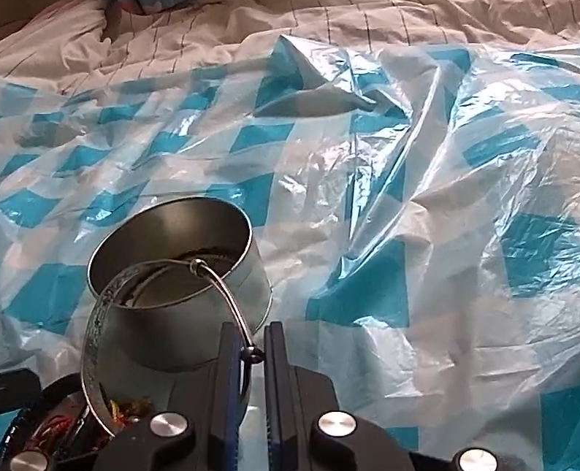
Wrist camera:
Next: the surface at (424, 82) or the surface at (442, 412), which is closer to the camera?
the surface at (442, 412)

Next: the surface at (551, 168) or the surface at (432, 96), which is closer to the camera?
the surface at (551, 168)

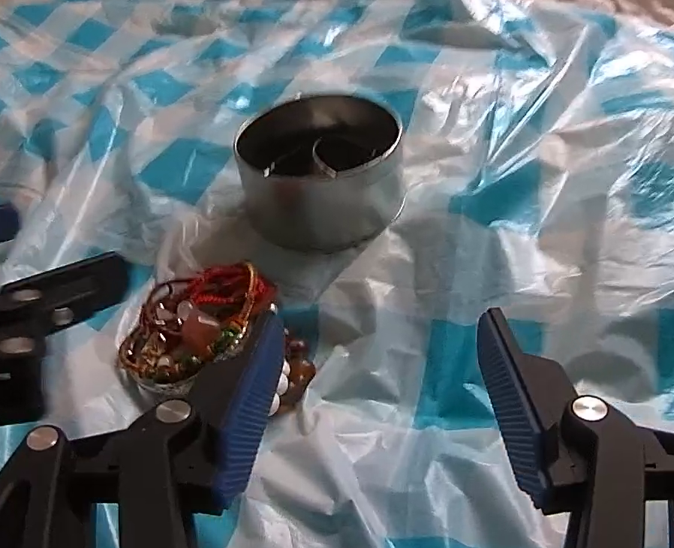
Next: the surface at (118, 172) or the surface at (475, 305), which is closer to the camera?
the surface at (475, 305)

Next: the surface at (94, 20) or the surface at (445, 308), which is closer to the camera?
the surface at (445, 308)

